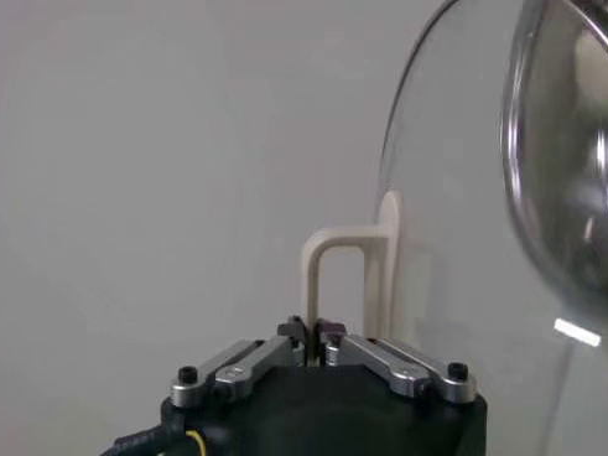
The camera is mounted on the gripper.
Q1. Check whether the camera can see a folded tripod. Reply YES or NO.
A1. NO

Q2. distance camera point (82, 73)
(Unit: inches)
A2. 19.3 in

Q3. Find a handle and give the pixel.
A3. (336, 268)

